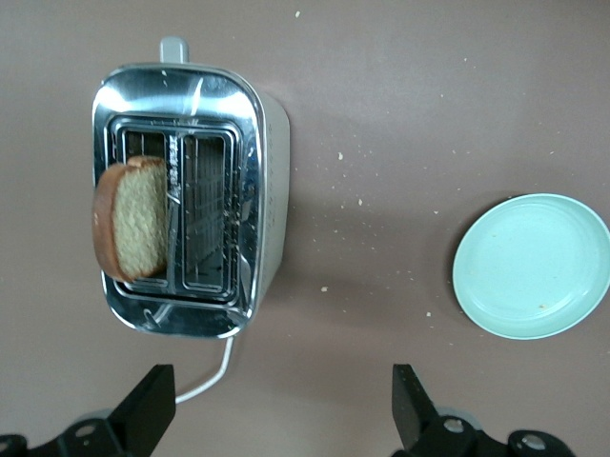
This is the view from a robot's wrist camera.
How far sideways must you move the gripper to be aligned with the toaster near column 187, row 190? -> Left by 3.8 inches
in my own camera frame should I move up or down so I'm pointing straight at the toaster near column 187, row 190 -> Up
What depth would a depth sensor at the camera report for the toaster near column 187, row 190? -> 12.9 inches
